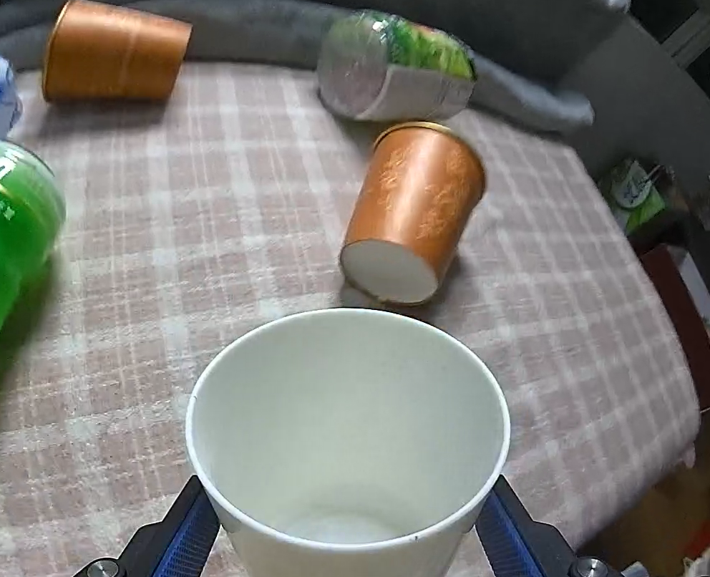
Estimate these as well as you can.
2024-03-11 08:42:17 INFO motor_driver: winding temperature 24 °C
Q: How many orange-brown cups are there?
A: There are two orange-brown cups.
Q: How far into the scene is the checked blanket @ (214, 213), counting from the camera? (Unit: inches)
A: 8.9 inches
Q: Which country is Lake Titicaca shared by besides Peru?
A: Lake Titicaca is shared by Peru and Bolivia.
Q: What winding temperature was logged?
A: 24 °C
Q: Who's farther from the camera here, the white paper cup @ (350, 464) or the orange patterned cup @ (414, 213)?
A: the orange patterned cup
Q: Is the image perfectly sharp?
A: No, somewhat blurry
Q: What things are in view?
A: Cups, bottles, checked cloth, gripper fingers
